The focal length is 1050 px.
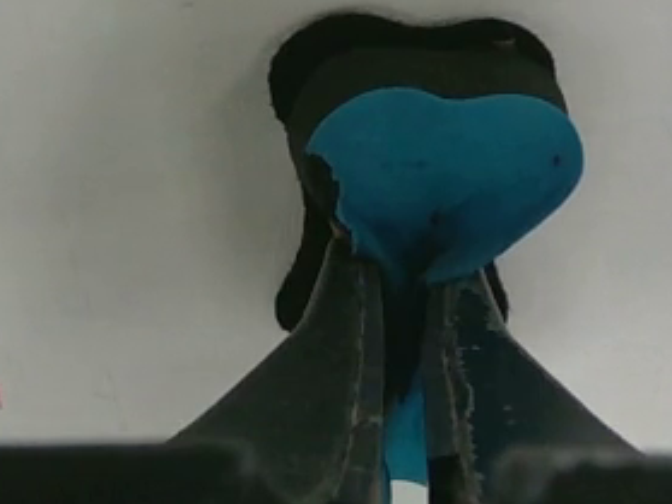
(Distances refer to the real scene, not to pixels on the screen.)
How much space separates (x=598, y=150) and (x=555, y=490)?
11.2 cm

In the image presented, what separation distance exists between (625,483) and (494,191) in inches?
3.65

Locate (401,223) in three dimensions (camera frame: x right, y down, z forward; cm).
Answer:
(0.8, -0.4, 12.7)

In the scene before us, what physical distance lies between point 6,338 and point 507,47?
0.313ft

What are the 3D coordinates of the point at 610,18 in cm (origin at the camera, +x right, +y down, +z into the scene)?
(3.3, -2.8, 12.2)

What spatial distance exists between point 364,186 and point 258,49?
0.02 meters

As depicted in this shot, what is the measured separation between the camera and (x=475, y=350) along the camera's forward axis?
0.10 meters

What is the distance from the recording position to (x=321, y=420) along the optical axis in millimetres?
87

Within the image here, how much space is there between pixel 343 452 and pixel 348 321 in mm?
33

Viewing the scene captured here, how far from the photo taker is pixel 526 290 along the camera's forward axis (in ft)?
0.54

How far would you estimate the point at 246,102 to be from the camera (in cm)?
13.5

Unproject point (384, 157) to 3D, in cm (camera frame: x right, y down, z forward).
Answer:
(0.6, -1.1, 12.5)

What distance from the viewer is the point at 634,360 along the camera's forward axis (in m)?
0.18

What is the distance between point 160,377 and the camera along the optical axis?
0.18 metres

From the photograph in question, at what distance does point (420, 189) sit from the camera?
0.412ft

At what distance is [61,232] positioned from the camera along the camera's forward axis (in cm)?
15.5

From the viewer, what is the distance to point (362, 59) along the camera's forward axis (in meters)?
0.13

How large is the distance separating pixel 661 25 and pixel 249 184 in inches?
2.34
